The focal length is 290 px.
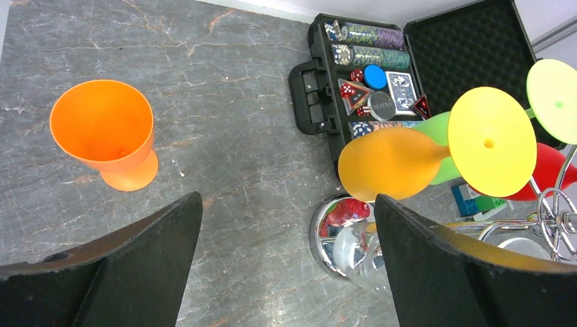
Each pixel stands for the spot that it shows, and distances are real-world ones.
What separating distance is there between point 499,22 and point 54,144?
0.80 meters

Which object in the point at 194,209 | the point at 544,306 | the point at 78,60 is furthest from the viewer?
the point at 78,60

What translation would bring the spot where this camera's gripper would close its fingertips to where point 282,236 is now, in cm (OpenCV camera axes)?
(-1.5, 9.8, 32.4)

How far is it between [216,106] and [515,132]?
16.13 inches

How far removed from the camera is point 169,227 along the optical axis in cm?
10.8

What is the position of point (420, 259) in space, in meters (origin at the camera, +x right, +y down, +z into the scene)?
(0.042, 0.031, 0.097)

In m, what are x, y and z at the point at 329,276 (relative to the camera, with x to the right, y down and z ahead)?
(0.060, 0.185, 0.485)

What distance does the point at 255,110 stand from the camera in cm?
51.4

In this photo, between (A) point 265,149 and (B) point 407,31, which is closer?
(A) point 265,149

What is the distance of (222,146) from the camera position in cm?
47.5

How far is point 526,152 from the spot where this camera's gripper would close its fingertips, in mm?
174

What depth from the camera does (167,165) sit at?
43.7 centimetres

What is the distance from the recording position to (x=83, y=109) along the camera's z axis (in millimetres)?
290

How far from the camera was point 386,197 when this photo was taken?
0.445 feet

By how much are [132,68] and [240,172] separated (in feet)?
0.77

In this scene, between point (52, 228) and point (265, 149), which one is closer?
point (52, 228)

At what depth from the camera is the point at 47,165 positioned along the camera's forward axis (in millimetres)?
382

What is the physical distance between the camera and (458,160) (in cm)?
18.7

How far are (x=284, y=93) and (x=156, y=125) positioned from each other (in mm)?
228

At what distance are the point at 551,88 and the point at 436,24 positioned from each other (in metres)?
0.47

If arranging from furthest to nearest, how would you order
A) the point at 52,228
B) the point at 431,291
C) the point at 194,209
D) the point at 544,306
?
the point at 52,228 → the point at 194,209 → the point at 431,291 → the point at 544,306

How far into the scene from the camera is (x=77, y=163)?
0.40m

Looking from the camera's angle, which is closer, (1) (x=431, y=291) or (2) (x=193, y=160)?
(1) (x=431, y=291)

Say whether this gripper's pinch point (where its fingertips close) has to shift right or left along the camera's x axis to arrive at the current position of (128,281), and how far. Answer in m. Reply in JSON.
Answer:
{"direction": "left", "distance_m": 0.044}

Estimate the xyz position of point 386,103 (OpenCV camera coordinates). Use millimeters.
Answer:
(174, -115, 551)

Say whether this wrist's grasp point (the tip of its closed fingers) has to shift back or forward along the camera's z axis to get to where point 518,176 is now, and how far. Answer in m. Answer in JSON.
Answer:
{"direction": "forward", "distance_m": 0.046}

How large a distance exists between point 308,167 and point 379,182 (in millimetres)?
244
